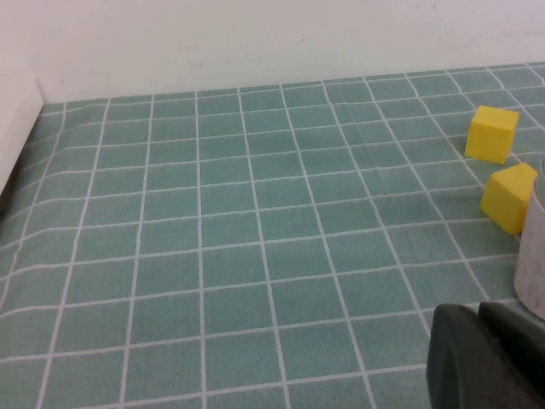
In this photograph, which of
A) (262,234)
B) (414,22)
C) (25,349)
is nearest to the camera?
(25,349)

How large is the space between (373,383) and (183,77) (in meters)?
0.460

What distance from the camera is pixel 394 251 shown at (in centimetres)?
41.3

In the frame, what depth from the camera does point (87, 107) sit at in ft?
2.078

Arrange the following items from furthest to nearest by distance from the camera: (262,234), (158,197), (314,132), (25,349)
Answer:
(314,132) → (158,197) → (262,234) → (25,349)

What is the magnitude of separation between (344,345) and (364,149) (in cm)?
25.0

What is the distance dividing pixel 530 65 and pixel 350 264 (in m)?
0.460

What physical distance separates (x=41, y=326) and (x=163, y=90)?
370 mm

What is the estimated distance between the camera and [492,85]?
64.5cm

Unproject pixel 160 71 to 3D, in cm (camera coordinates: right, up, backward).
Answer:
(-14.1, 17.2, -64.1)

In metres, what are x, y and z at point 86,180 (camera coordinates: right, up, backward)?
(-0.186, 0.030, -0.515)

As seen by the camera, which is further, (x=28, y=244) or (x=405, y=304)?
(x=28, y=244)

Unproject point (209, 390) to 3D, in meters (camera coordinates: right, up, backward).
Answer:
(-0.041, -0.113, -0.326)

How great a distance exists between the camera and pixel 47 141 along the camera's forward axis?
0.578m

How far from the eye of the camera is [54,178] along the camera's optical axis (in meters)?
0.519

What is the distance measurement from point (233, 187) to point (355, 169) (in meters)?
0.121

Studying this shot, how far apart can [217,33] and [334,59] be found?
150mm

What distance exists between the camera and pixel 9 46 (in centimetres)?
59.9

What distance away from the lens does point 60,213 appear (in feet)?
1.554

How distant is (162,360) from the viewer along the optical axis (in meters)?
0.344

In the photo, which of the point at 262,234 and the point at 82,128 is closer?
the point at 262,234

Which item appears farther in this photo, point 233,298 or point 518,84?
point 518,84

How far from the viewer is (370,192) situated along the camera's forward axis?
47.8 centimetres
